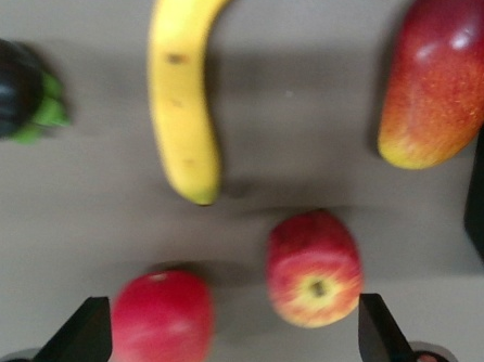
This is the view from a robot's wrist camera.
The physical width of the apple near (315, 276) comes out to 6.1 cm.
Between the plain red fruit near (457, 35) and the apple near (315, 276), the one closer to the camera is the plain red fruit.
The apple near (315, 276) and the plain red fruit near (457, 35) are 16.2 cm apart.
